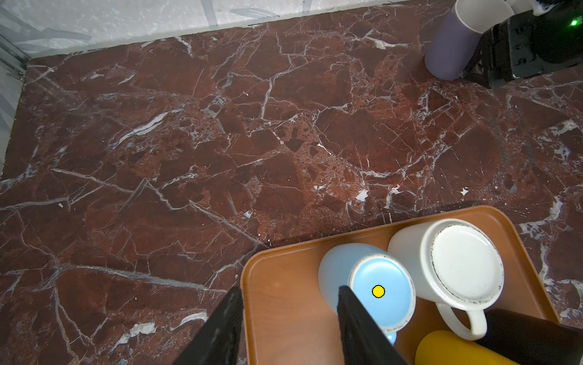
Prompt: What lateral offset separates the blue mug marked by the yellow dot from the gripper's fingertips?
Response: Right: 7.7 cm

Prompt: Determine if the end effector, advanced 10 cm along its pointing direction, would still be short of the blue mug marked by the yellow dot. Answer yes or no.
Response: No

